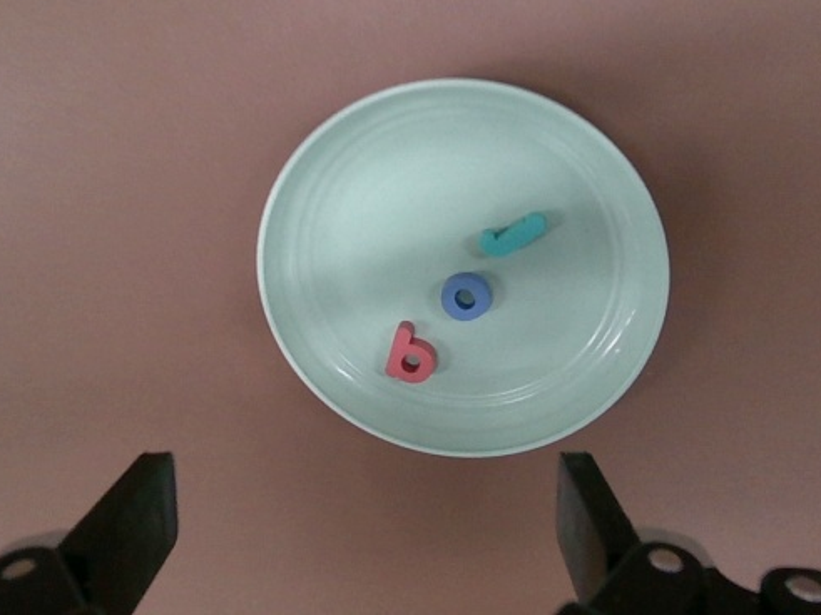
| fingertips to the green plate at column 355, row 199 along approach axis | 0.16 metres |
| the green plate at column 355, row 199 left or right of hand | left |
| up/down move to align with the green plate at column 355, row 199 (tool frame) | 0.06 metres up |
